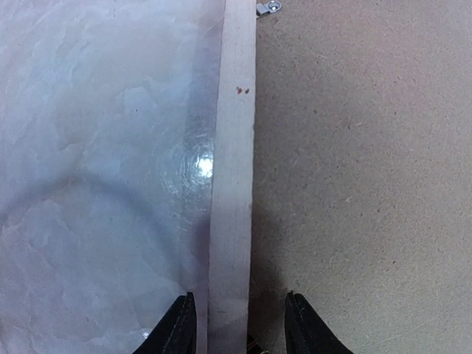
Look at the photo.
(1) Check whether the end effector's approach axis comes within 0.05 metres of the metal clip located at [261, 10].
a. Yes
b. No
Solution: b
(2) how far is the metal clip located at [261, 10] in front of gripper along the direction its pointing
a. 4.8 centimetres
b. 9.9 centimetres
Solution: b
